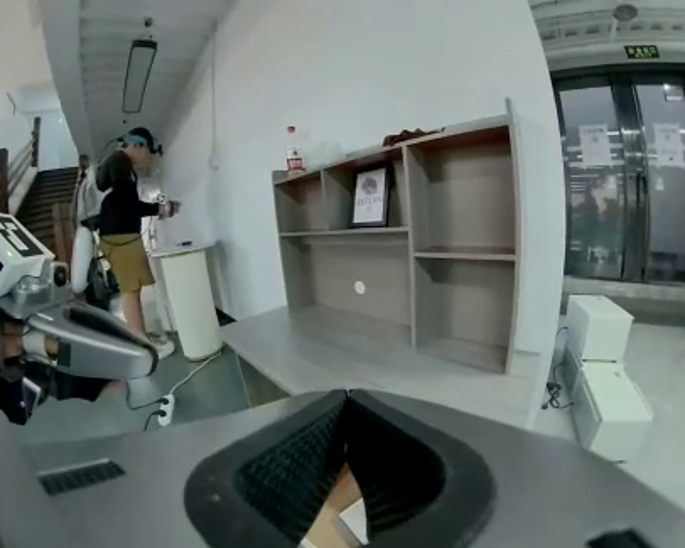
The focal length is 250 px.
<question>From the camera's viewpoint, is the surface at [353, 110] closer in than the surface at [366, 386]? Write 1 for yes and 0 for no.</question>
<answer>0</answer>
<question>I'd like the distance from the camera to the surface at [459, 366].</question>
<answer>589 mm</answer>
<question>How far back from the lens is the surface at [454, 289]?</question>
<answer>718 mm</answer>
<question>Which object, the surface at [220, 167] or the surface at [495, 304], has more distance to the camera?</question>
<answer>the surface at [220, 167]</answer>
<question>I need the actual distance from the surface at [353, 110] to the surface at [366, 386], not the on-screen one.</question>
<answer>893 mm</answer>
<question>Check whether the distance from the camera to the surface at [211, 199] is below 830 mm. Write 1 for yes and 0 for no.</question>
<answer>0</answer>
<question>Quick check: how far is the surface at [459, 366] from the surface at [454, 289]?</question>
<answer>232 mm</answer>
